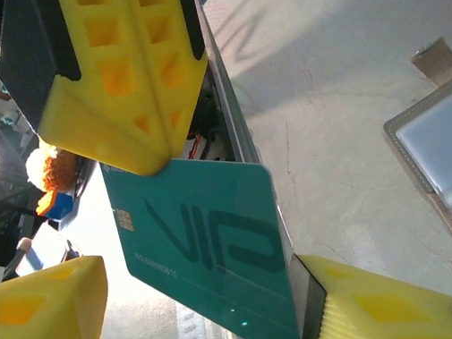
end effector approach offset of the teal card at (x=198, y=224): 13 millimetres
